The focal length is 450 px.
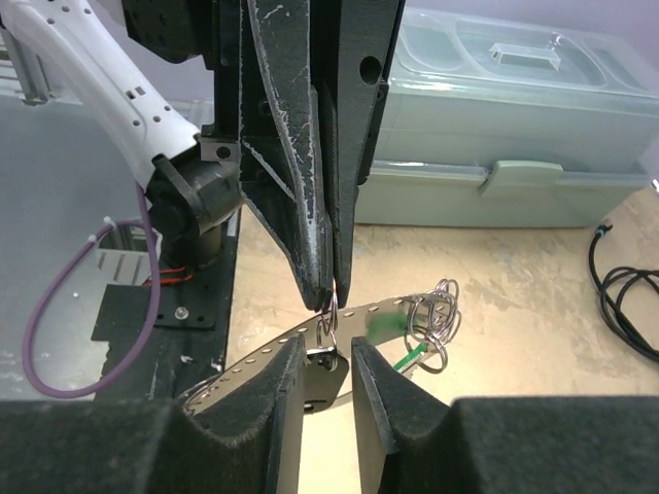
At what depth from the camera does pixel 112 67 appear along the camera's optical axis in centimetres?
39.9

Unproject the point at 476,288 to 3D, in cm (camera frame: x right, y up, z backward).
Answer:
(18.6, -5.3, -56.2)

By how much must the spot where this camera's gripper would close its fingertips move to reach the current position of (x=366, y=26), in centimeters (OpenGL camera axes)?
(1.2, 10.1, -0.1)

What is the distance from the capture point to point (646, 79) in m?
0.546

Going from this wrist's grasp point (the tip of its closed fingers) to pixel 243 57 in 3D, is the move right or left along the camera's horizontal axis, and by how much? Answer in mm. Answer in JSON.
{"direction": "left", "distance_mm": 31}

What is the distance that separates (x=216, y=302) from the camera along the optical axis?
1.571 ft

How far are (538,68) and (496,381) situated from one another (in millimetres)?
359

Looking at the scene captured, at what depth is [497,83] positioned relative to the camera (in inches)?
18.55

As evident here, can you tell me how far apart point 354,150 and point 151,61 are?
2.014 ft

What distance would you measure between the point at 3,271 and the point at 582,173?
67.3 centimetres

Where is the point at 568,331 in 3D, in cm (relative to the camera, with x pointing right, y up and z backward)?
(29.6, -10.5, -54.4)

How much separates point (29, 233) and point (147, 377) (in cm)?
22.4

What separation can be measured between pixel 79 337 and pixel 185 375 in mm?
109

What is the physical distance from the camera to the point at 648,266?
0.648m

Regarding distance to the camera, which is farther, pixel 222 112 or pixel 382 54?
pixel 222 112

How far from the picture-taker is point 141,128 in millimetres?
397

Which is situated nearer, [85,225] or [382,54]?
[382,54]

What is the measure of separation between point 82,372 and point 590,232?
69.1cm

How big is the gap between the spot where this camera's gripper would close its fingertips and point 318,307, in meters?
0.009

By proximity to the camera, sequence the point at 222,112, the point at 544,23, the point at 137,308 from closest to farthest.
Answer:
the point at 222,112, the point at 137,308, the point at 544,23

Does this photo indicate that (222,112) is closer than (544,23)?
Yes

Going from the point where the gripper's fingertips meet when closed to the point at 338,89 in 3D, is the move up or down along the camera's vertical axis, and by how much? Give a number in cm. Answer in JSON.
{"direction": "up", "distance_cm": 8.0}

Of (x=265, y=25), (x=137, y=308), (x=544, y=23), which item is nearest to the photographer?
(x=265, y=25)

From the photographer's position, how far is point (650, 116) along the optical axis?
520 mm

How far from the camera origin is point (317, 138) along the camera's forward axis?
0.150 m

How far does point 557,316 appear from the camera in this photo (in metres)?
0.557

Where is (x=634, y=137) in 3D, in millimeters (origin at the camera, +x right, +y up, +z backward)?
(375, 135, -540)
